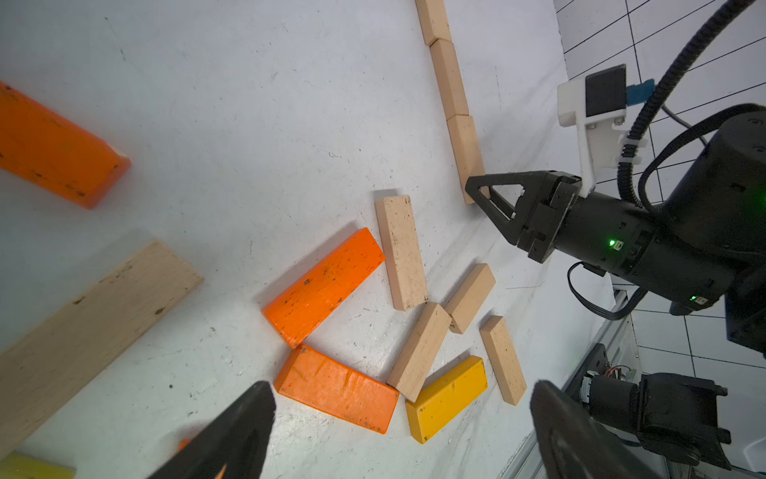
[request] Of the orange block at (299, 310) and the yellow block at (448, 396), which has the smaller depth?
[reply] The orange block.
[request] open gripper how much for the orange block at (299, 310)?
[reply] 3.0 cm.
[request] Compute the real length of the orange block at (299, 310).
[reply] 8.8 cm.
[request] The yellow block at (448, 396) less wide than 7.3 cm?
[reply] Yep.
